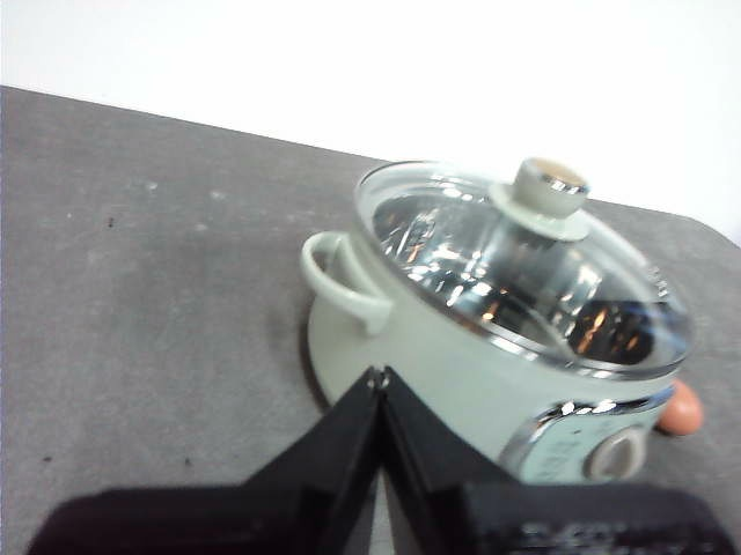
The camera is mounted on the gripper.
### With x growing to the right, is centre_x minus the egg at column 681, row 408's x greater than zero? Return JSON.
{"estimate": "no"}

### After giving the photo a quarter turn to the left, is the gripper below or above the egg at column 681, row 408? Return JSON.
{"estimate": "below"}

